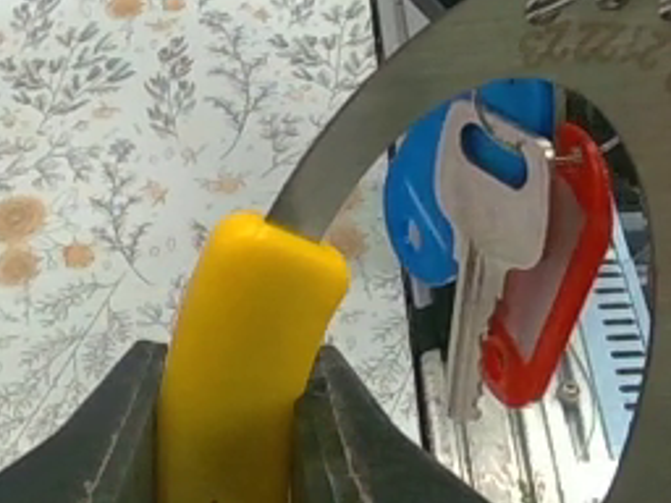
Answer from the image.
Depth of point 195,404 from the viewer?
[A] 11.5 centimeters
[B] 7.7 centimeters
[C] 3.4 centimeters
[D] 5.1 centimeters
A
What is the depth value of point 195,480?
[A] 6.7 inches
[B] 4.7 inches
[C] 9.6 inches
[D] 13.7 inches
B
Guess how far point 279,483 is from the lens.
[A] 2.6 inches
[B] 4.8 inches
B
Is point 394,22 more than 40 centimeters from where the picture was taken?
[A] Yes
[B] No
A
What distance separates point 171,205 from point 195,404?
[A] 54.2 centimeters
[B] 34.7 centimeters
A
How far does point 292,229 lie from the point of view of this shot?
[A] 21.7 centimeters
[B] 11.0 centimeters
B
